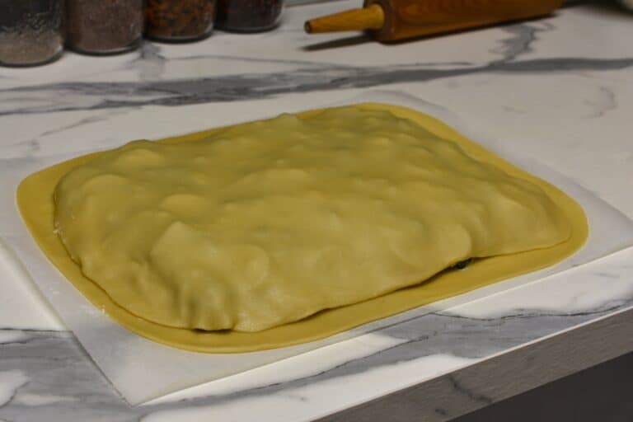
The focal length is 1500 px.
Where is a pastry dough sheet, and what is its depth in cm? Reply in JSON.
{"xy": [318, 321], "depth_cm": 103.5}
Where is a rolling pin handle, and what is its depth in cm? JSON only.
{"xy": [348, 21], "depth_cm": 151.0}
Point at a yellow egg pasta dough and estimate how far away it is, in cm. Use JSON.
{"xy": [293, 223], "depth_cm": 108.2}
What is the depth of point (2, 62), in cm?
140.6
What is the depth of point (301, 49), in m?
1.532
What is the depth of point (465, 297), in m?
1.071
